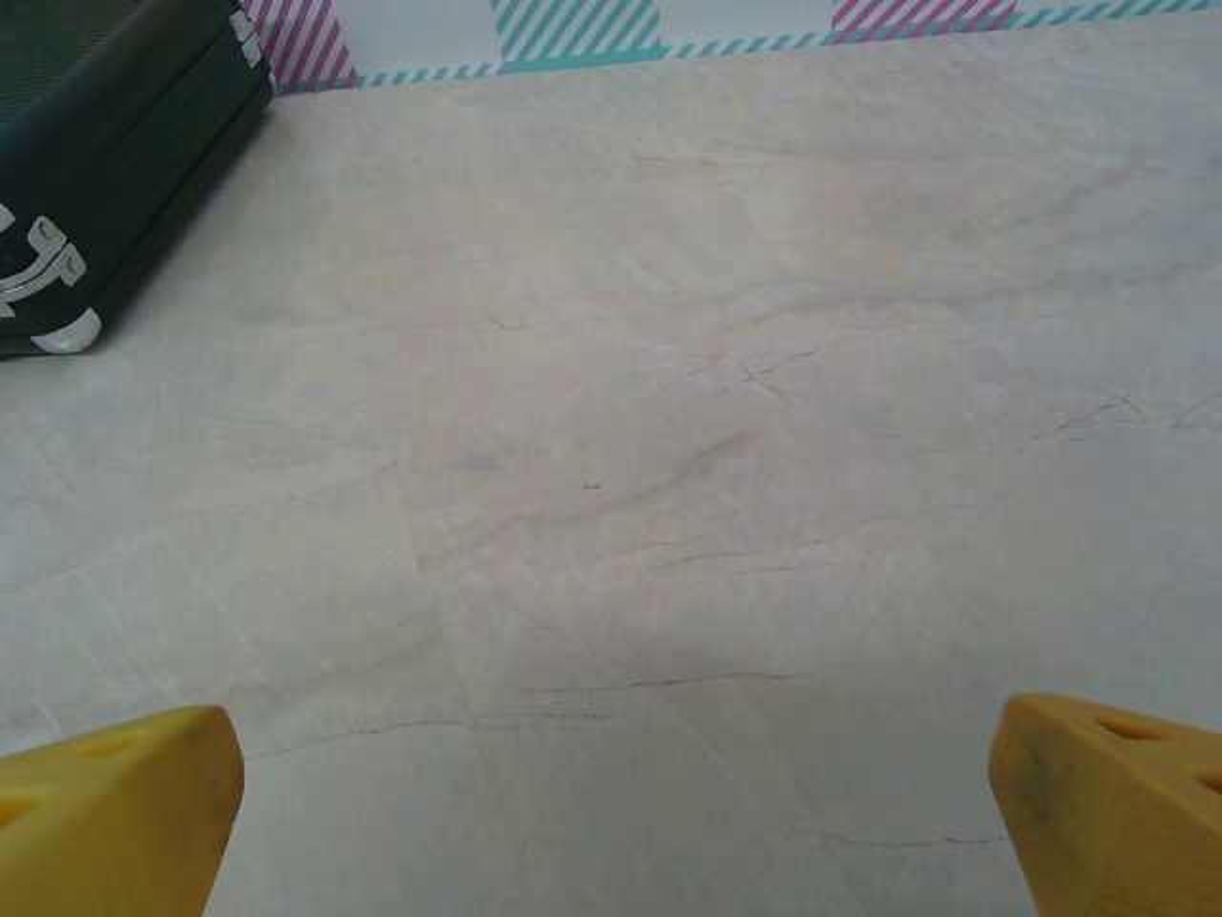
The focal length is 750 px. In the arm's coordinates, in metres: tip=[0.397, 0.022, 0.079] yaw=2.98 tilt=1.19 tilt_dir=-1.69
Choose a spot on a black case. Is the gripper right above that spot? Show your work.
Black case: at (134, 100)
Going straight down, the gripper lands at: (653, 877)
Gap right in the image ≈ -0.185 m
Gap up in the image ≈ 0.260 m
Image right, in the arm's axes = (cos(yaw), sin(yaw)) = (cos(2.98), sin(2.98)) = (-0.987, 0.161)
Image up, in the arm's axes = (-sin(yaw), cos(yaw)) = (-0.161, -0.987)
Move = gap right · image right + gap up · image up = -0.185 · (-0.987, 0.161) + 0.260 · (-0.161, -0.987) = (0.141, -0.286) m
New position = tip + move = (0.397, 0.022) + (0.141, -0.286) = (0.538, -0.264) m
Distance to move = √(0.141² + (-0.286)²) = 0.319 m
Lined up (within 0.02 m)? 0.319 ≥ 0.02, so no
